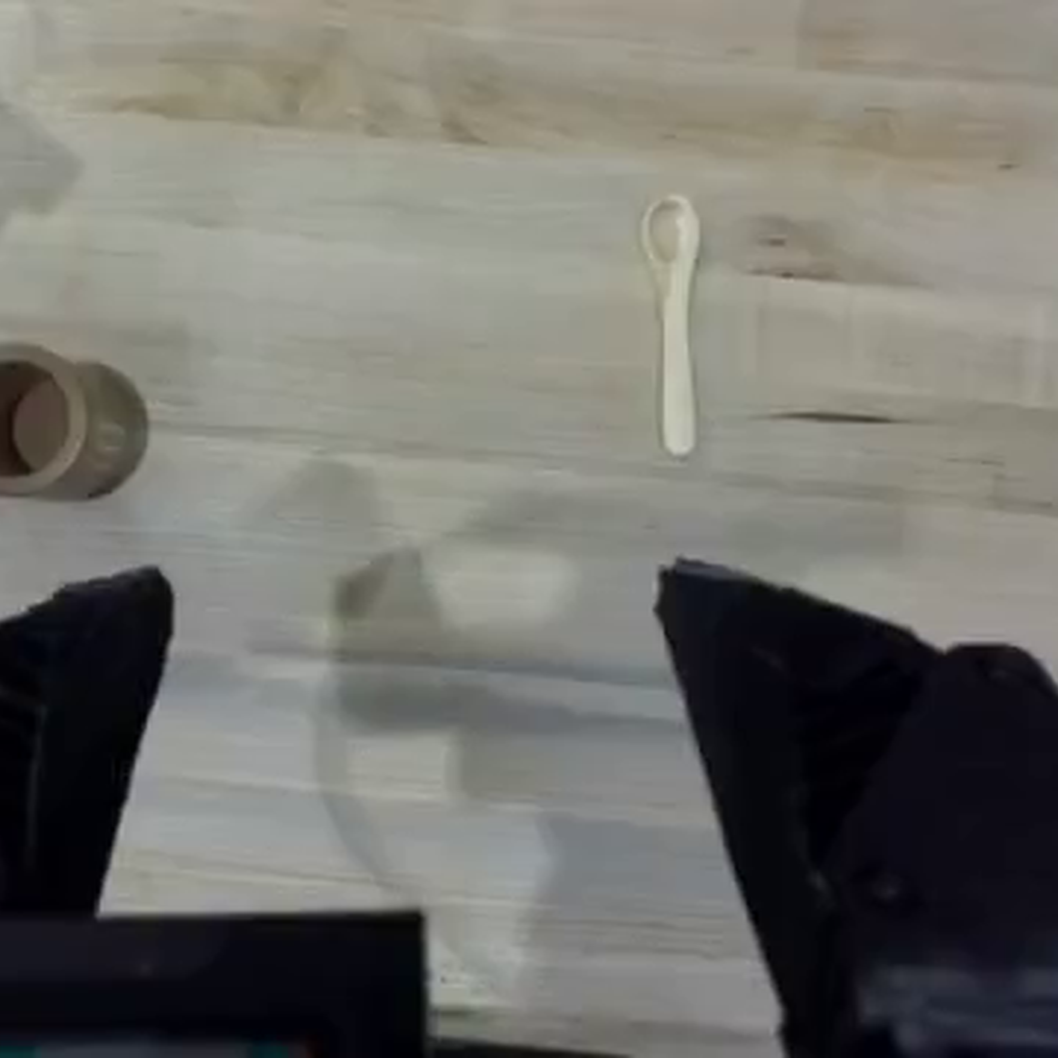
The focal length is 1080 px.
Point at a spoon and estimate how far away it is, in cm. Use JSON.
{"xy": [674, 318], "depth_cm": 46.0}
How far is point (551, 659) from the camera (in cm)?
45.8
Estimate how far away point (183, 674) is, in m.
0.458
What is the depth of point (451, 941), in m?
0.456
